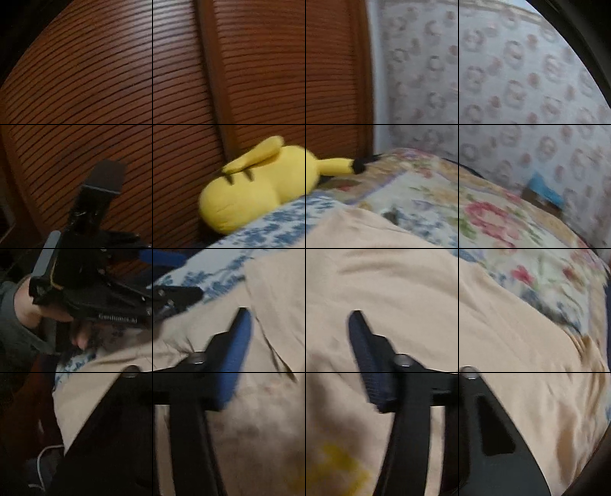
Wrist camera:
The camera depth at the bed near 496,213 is 695 mm.
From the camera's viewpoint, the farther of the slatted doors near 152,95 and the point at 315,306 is the slatted doors near 152,95.
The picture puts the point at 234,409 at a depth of 138 mm.
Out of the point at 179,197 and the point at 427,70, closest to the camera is the point at 179,197.
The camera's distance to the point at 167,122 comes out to 532 mm.
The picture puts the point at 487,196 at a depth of 790 mm.
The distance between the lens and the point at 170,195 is 649 mm.
